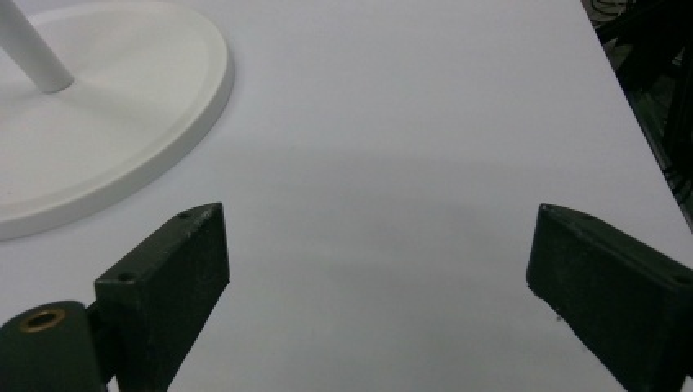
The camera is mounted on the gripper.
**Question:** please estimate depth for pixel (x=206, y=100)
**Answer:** approximately 19.0 cm

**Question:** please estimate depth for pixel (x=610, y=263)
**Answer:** approximately 6.8 cm

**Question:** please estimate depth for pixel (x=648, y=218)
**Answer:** approximately 15.0 cm

